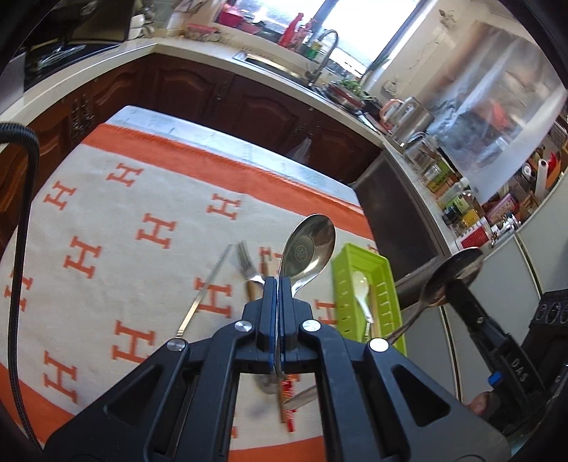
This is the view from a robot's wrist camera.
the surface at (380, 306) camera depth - 14 inches
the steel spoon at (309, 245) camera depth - 6 inches
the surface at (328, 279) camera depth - 14 inches
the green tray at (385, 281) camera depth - 15 inches
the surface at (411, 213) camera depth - 29 inches
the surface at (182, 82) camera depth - 26 inches
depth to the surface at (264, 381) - 8 inches
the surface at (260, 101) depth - 30 inches
